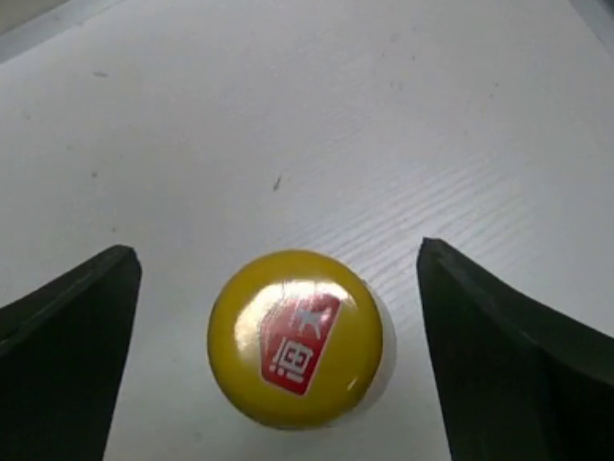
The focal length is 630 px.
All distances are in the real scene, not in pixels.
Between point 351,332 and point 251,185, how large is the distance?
0.703ft

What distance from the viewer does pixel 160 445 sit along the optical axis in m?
0.30

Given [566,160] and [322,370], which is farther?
[566,160]

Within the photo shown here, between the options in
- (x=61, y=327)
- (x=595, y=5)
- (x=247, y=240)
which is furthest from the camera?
(x=595, y=5)

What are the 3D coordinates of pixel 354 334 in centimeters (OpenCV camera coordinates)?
(0.8, 1.8, 11.3)

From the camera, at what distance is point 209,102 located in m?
0.33

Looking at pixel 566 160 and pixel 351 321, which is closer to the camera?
pixel 351 321

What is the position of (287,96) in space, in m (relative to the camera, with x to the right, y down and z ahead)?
(-0.010, -0.071, 0.329)

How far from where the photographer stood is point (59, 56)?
1.118 feet

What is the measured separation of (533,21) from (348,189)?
13.8 cm

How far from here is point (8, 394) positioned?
0.08 metres

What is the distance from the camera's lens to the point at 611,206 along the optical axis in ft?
1.01

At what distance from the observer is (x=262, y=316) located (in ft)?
0.37

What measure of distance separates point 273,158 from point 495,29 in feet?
0.46

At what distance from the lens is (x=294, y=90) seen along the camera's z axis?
0.33 meters

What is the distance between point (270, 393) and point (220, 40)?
266 millimetres

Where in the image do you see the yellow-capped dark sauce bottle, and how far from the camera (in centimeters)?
(295,338), 11.3 centimeters

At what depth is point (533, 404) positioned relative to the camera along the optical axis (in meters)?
0.08
